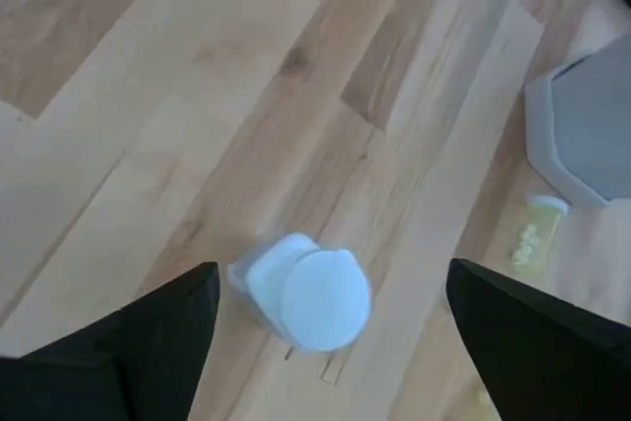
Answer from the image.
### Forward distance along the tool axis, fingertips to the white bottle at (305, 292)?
about 0.029 m

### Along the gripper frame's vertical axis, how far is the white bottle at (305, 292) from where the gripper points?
down by 0.023 m

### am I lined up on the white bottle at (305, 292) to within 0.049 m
yes

